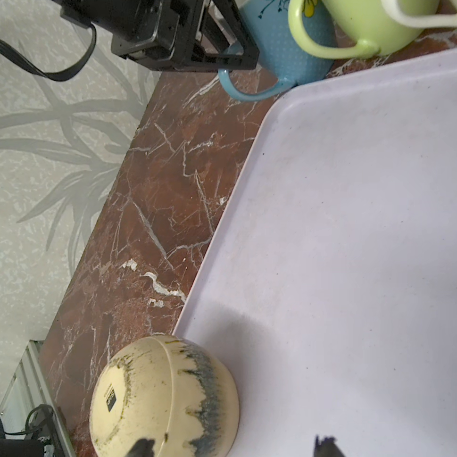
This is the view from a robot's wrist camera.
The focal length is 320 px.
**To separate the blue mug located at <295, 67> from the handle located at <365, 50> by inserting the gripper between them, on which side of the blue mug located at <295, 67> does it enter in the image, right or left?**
right

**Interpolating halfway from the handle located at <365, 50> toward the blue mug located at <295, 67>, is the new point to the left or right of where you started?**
left

